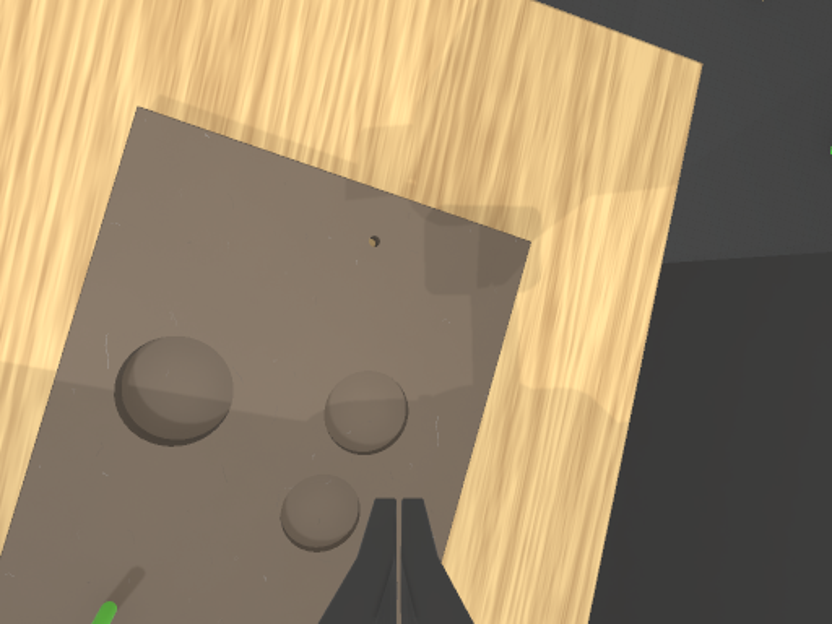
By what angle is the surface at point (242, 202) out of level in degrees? 0 deg
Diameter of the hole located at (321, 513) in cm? 3cm
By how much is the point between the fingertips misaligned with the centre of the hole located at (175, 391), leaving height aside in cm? 6cm
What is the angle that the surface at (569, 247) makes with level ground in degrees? 0 deg
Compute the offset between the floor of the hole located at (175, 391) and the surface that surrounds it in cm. 1cm
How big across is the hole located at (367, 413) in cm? 3cm
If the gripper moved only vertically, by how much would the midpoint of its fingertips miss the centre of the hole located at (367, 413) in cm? 1cm
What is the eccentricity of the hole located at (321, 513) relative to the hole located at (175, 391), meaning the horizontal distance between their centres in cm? 7cm
